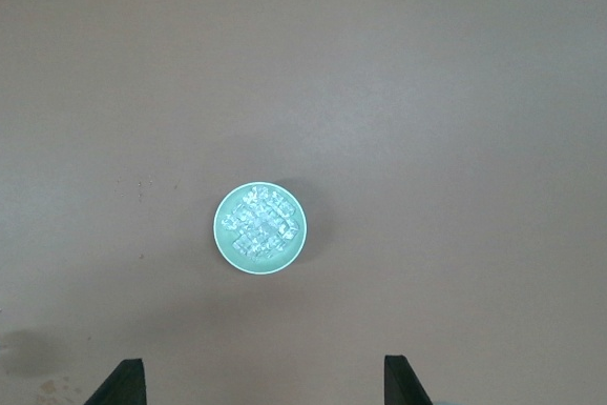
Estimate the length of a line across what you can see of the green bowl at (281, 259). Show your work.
True span ≈ 13.5 cm
Edge pixels: (213, 228), (306, 228)
Apparent span = 306 − 213 = 93 px
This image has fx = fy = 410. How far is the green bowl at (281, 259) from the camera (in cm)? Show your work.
Distance from the camera = focal length × true span ÷ apparent span = 410 × 13.5 ÷ 93 = 59.5 cm
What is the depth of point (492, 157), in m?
0.62
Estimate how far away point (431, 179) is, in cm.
62.5
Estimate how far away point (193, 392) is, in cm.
67.1
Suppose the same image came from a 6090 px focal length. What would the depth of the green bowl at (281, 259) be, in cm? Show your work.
Distance from the camera = focal length × true span ÷ apparent span = 6090 × 13.5 ÷ 93 = 884.0 cm
